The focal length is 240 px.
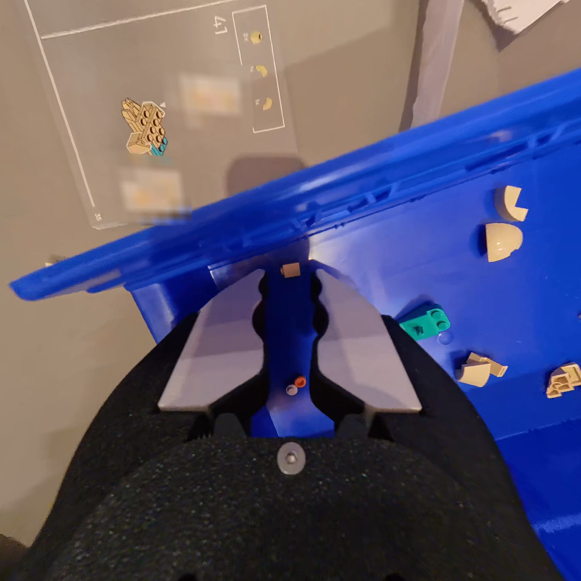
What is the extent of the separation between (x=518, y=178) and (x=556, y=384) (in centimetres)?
13.8

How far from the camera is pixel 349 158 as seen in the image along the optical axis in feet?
0.150

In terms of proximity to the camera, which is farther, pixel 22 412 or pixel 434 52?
pixel 22 412

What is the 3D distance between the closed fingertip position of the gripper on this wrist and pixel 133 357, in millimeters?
122

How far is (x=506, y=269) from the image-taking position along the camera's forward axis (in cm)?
15.1

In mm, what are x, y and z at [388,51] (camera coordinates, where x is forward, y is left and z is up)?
(128, -51, 125)

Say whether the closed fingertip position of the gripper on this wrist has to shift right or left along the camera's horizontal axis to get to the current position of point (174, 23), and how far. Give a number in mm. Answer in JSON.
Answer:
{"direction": "left", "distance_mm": 58}

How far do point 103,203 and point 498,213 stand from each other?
232mm

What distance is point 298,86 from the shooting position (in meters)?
0.131

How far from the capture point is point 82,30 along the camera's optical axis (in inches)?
4.84

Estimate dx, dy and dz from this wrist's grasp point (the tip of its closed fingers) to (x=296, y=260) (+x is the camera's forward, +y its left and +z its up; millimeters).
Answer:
(6, -4, 9)

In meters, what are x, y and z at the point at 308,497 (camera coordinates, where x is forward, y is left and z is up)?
(0.044, -0.003, -0.038)

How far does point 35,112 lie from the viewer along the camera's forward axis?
13.3cm

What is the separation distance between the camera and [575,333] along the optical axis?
161 mm

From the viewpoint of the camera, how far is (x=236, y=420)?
0.195ft

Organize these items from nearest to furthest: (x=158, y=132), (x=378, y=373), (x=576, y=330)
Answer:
(x=378, y=373) → (x=158, y=132) → (x=576, y=330)

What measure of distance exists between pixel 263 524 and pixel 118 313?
162mm

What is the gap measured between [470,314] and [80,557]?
0.635ft

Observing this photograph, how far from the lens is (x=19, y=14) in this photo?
0.123m

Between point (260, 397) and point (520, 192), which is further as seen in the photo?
point (520, 192)

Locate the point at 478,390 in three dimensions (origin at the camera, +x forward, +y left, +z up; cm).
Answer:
(17.1, -13.2, -7.0)

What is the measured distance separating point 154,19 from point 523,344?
0.933 ft

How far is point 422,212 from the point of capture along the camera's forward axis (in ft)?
0.473

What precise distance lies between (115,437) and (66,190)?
6.13 inches

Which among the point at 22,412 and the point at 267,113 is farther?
the point at 22,412

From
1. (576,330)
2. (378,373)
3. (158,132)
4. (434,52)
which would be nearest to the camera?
(378,373)

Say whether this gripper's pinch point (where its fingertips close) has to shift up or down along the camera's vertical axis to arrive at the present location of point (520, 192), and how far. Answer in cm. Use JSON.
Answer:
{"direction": "up", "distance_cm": 4.7}
